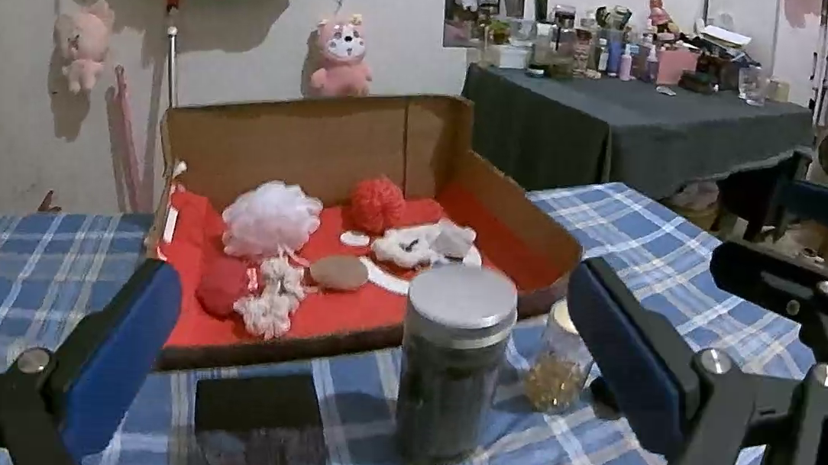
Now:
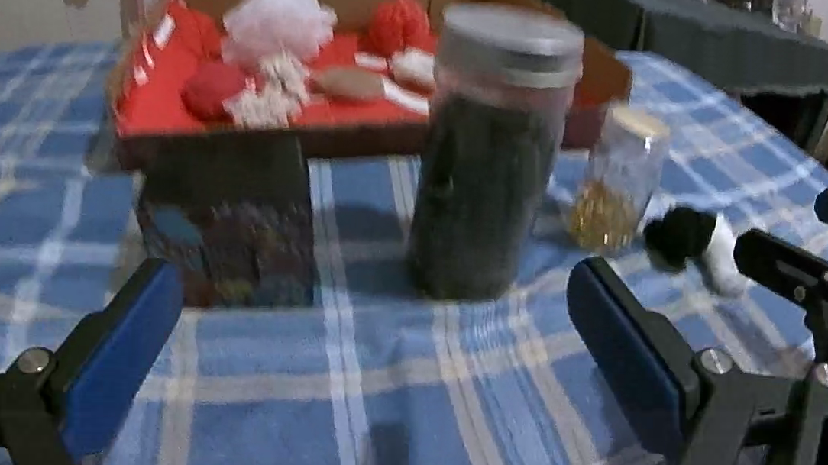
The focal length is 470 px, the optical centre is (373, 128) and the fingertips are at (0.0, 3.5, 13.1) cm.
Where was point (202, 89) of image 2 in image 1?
[215, 294]
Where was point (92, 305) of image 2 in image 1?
out of view
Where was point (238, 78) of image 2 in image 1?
[241, 273]
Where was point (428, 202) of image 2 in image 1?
[406, 409]
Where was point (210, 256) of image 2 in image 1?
[251, 457]
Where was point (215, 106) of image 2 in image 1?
[227, 309]
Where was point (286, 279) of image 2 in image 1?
out of view
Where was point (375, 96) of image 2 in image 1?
[361, 285]
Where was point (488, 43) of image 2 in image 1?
[441, 324]
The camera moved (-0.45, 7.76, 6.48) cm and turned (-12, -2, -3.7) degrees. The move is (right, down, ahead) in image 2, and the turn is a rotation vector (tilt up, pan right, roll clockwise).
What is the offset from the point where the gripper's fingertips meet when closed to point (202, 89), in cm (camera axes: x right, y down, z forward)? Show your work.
In image 1: (215, 294)
Lens distortion: too large to triangulate
Depth by eye ≈ 31.9 cm
Right of the camera ≈ -12.2 cm
Down from the camera ≈ -2.8 cm
Offset = (right, down, depth) − fingertips = (-12.2, -2.8, 31.9) − (0.0, 3.5, 13.1) = (-12.2, -6.3, 18.8) cm
Between the fingers? no
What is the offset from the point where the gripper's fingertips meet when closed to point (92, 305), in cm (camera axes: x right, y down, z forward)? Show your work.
In image 1: out of view, so can't triangulate
Depth by eye ≈ 17.7 cm
Right of the camera ≈ -13.0 cm
Down from the camera ≈ 8.2 cm
Offset = (right, down, depth) − fingertips = (-13.0, 8.2, 17.7) − (0.0, 3.5, 13.1) = (-13.0, 4.7, 4.6) cm
Between the fingers? no
